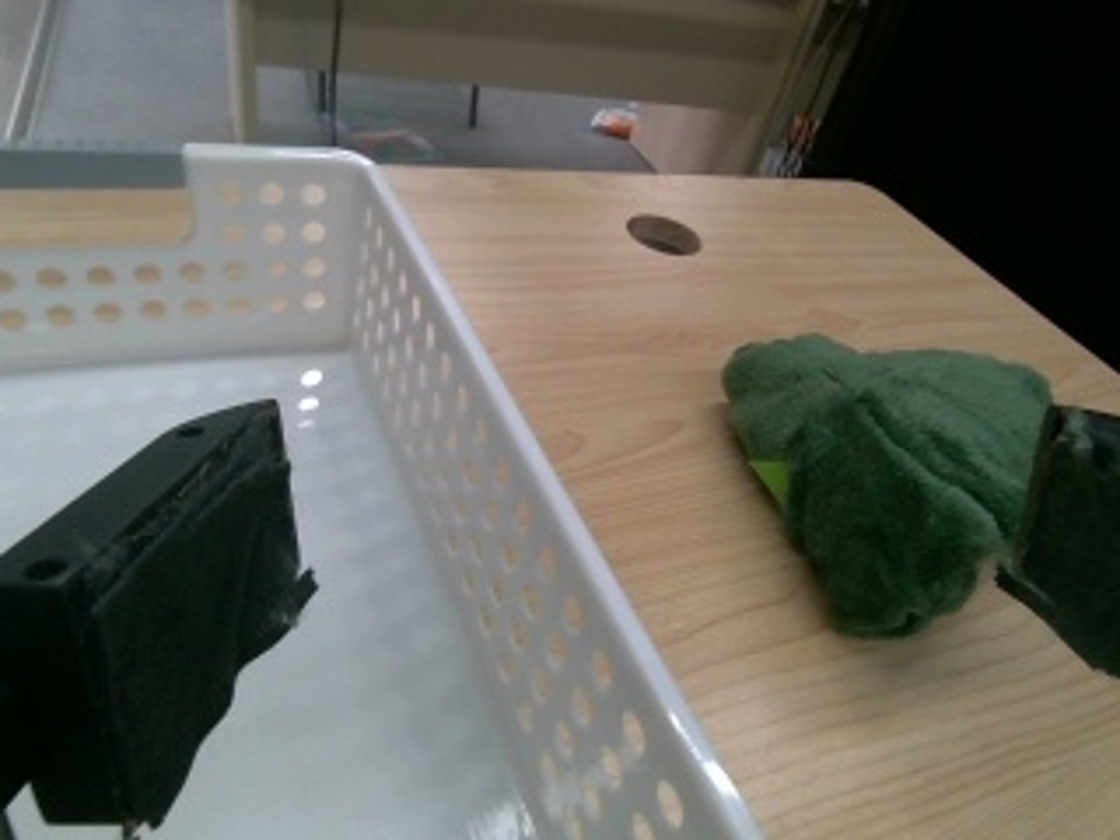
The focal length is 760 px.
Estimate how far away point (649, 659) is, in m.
0.153
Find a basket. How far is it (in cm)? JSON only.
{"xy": [460, 708], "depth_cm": 22.1}
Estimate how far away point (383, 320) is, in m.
0.282
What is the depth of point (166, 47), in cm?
217.0
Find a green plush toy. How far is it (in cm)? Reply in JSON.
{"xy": [890, 435], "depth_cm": 26.1}
